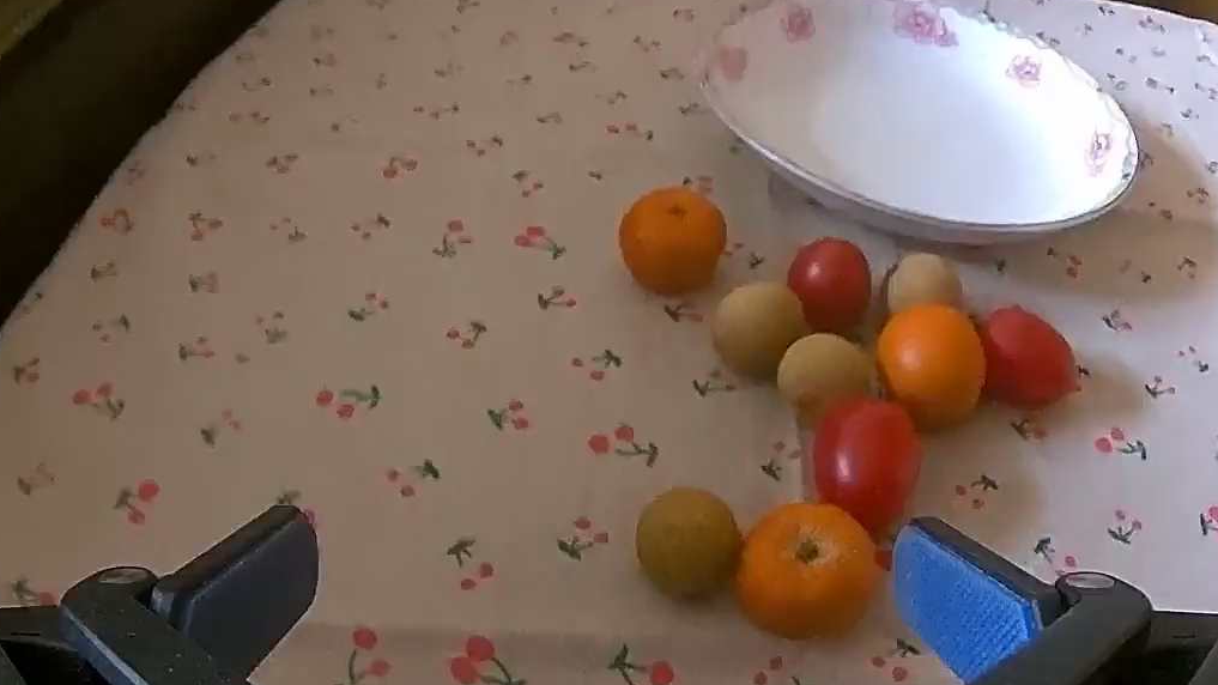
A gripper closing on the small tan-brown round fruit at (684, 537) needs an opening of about 2.6 cm.
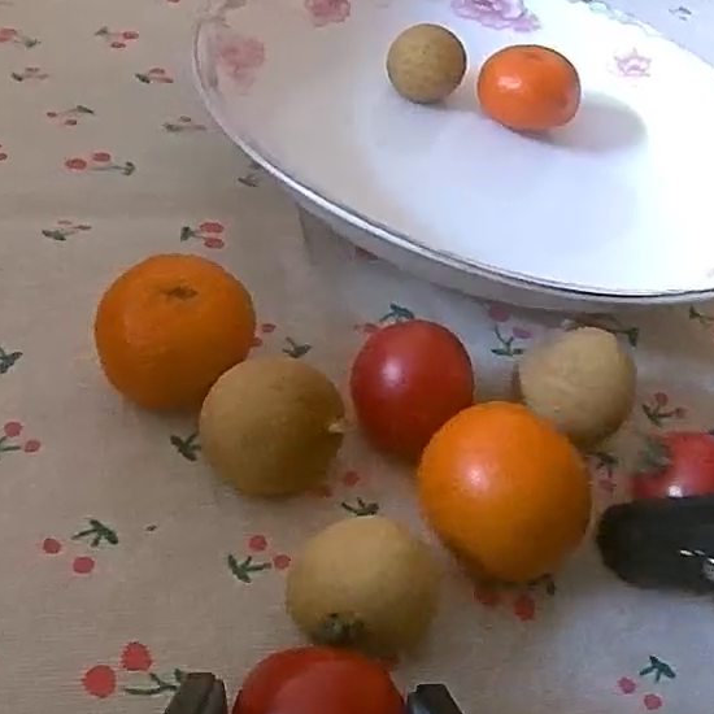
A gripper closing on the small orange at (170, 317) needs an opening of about 3.3 cm.
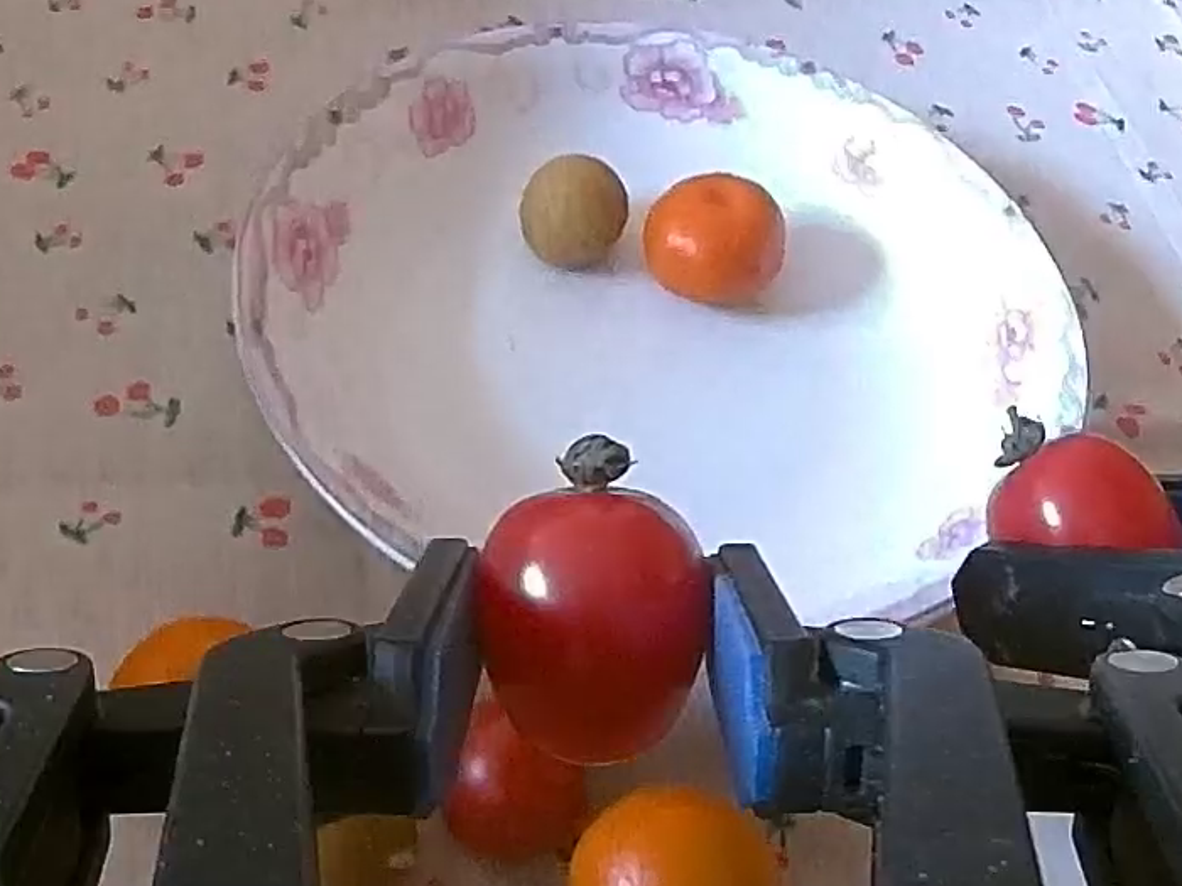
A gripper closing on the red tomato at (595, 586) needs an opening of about 2.9 cm.
